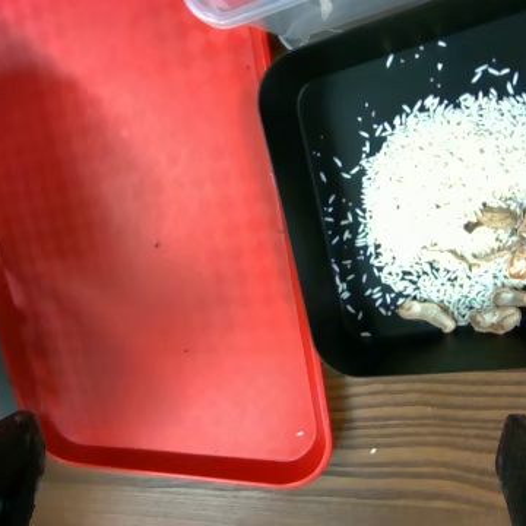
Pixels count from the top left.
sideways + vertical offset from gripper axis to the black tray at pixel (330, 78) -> right 3.4 centimeters; up 5.4 centimeters
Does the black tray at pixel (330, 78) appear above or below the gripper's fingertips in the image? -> above
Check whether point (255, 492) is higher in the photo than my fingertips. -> no
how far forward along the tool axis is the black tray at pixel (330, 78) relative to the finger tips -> 22.8 centimeters
